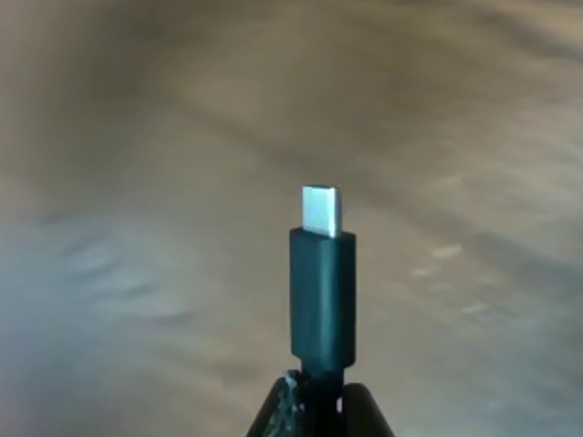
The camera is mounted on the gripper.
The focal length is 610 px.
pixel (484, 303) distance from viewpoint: 19 cm
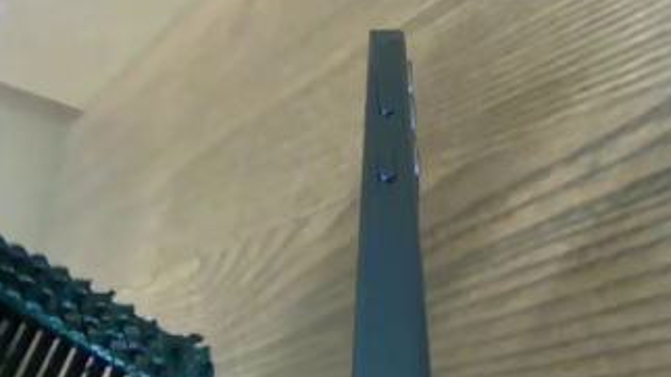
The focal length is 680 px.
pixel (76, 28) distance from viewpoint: 72 cm
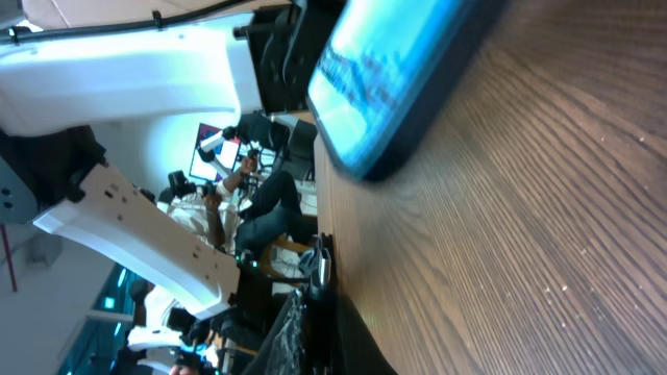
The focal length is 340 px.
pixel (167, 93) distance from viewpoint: 23 cm
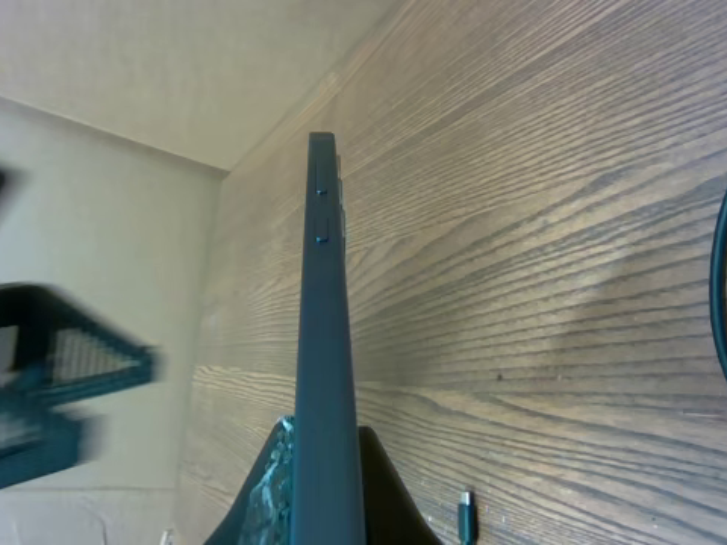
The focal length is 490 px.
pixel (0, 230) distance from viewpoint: 81 cm
